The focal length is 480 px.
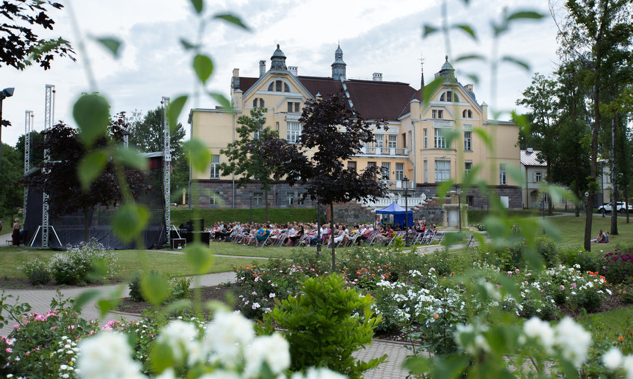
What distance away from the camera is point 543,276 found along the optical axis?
30.2ft

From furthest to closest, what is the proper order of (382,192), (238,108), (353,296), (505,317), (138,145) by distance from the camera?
(138,145) > (238,108) > (382,192) > (353,296) > (505,317)

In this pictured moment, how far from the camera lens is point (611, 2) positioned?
1412cm

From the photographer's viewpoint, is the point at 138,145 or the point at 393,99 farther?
the point at 138,145

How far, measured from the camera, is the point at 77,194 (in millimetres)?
16031

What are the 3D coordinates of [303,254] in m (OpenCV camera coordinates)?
(-0.30, 1.51, 11.24)

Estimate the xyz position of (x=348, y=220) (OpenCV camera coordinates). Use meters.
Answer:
(2.55, 2.44, 38.00)

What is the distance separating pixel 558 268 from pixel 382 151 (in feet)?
116

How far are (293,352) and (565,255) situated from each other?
11.0 m

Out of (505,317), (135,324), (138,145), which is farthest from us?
(138,145)

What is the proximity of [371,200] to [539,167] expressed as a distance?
50.6 meters

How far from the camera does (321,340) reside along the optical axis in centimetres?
381

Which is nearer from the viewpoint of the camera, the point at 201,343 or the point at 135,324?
the point at 201,343

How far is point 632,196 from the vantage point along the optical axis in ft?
155

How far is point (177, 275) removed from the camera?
12406mm

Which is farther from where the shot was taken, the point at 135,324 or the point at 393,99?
the point at 393,99

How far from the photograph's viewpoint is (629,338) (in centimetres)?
394

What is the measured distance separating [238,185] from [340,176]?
24842 mm

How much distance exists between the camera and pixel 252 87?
40812 millimetres

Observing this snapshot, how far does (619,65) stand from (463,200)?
15.7 m

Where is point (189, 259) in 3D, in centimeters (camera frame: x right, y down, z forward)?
(-30, 17, 114)

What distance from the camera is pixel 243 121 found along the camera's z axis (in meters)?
34.6

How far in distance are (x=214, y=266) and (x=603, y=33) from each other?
45.4ft
